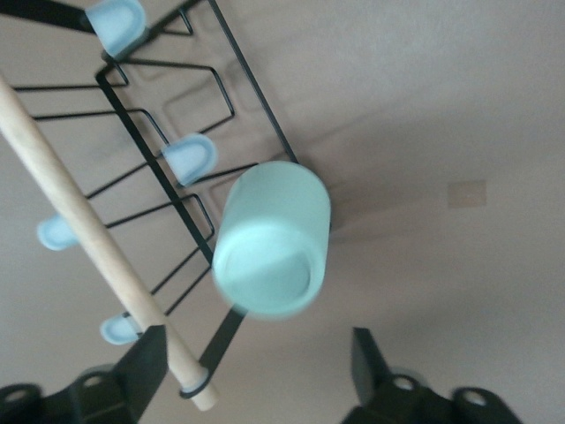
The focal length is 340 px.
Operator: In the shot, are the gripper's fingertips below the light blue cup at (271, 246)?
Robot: Yes
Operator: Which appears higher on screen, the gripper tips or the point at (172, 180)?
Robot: The point at (172, 180)
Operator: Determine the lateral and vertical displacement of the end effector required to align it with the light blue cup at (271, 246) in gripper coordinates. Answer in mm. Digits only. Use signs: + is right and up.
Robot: (4, 42)
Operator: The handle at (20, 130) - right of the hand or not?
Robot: No
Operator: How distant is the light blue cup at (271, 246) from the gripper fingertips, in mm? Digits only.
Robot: 44
